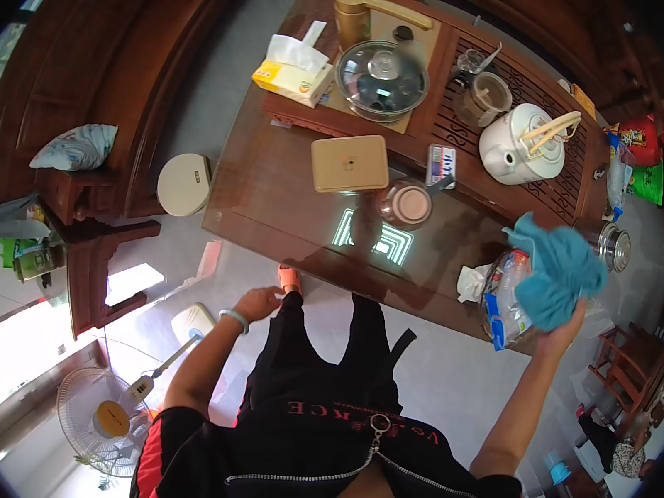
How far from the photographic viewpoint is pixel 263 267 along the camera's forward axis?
126.1cm

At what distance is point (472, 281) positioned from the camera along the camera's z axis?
23.52 inches

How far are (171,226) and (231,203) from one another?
0.823 meters

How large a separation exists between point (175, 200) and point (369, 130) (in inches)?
28.85

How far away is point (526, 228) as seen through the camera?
15.33 inches

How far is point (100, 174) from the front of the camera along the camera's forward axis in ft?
2.355

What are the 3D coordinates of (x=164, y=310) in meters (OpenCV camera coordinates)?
(-1.077, 0.392, 1.354)

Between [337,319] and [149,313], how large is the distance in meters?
1.355

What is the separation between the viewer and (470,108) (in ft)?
1.262

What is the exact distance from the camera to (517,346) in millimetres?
537

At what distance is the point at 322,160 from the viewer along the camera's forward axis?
41.6 cm

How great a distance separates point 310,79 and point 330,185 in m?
0.212

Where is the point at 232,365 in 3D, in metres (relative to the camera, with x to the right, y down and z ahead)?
(-0.584, 0.688, 1.302)

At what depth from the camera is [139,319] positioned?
57.48 inches

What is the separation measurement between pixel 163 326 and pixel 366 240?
1.390 metres

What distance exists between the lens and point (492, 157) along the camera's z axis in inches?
14.48

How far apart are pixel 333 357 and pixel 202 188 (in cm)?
90.4

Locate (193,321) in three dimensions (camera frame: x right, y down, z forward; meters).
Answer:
(-0.787, 0.412, 1.259)
